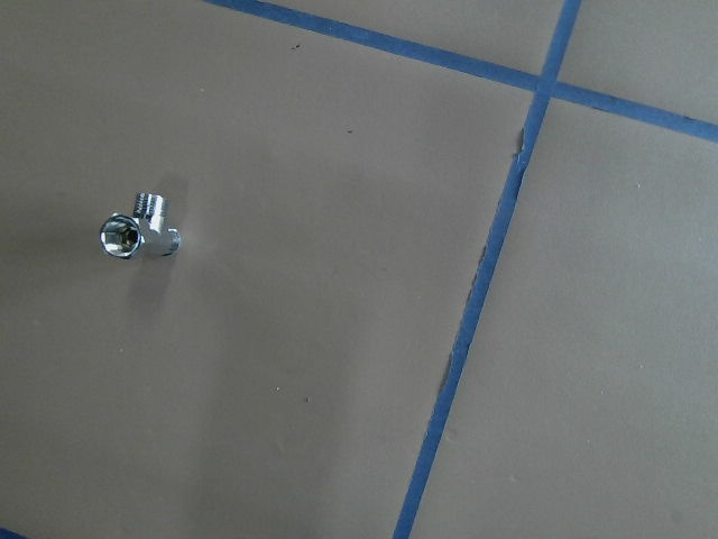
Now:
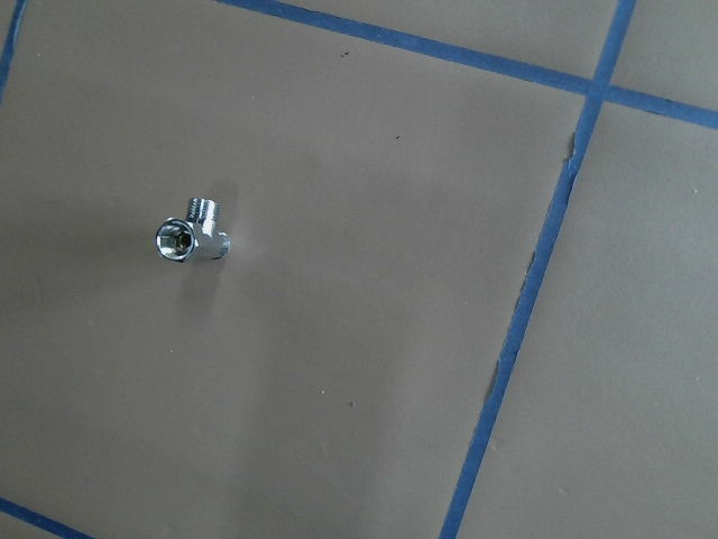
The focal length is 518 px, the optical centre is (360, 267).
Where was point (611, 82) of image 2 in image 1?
[558, 79]
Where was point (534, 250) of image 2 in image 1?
[485, 244]
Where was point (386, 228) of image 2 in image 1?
[339, 223]
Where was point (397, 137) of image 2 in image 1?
[350, 131]
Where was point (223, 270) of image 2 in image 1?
[174, 266]
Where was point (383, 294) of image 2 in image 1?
[337, 289]
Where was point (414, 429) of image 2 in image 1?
[369, 423]
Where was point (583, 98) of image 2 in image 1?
[532, 94]
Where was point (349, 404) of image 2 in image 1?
[304, 400]
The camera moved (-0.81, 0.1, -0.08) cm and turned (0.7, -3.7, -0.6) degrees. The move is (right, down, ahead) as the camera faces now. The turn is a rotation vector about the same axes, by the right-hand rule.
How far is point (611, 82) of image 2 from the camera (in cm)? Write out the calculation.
Same point in image 1: (558, 79)
Lens distortion: small
Without the rotation = (558, 79) rotated by (-0.7, 3.7, 0.6) degrees = (598, 83)
Parallax in x = 598 − 611 = -13 px
Pixels from centre = 598 − 360 = 238 px
Depth = (focal length × move right − pixels from centre × move ahead) / parallax = (518 × (-0.81) − 238 × (-0.08)) / (-13) = (-419.58 − (-19.04)) / (-13) = -400.54 / (-13) = 30.8 cm
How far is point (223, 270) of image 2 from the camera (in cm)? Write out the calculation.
Same point in image 1: (174, 266)
Lens distortion: small
Without the rotation = (174, 266) rotated by (-0.7, 3.7, 0.6) degrees = (211, 271)
Parallax in x = 211 − 223 = -12 px
Pixels from centre = 211 − 360 = -149 px
Depth = (focal length × move right − pixels from centre × move ahead) / parallax = (518 × (-0.81) − (-149) × (-0.08)) / (-12) = (-419.58 − 11.92) / (-12) = -431.5 / (-12) = 36.0 cm
